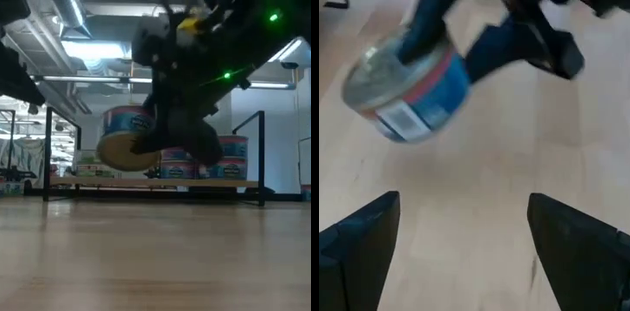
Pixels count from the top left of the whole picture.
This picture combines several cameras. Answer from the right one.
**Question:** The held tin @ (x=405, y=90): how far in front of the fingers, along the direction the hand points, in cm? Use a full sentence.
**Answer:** Projected onto the approach axis, the distance from the fingertips to the held tin @ (x=405, y=90) comes to 7.0cm.

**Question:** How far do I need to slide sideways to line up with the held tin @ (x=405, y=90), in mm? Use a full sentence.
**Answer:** The side offset from the fingertips to the held tin @ (x=405, y=90) works out to 26mm to the left.

